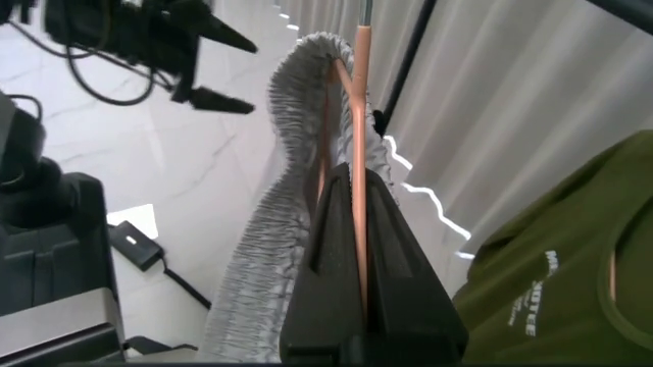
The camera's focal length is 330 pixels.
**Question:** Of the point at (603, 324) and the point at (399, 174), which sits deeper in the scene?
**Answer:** The point at (399, 174) is more distant.

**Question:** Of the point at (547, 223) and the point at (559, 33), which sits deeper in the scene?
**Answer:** The point at (559, 33) is more distant.

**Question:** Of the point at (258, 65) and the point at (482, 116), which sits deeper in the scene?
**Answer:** The point at (258, 65) is more distant.

